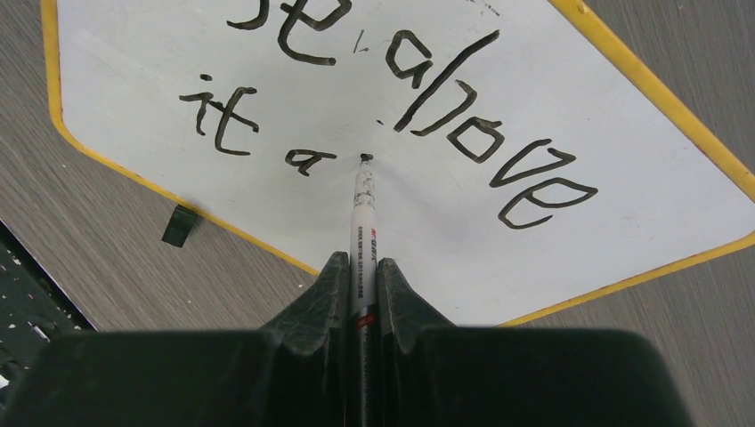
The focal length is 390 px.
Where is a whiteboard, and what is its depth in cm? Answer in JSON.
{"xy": [554, 193], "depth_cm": 17.2}
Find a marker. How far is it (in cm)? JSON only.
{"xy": [362, 396], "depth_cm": 9.9}
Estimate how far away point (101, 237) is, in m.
0.248
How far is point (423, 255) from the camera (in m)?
0.228
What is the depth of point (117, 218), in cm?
24.9
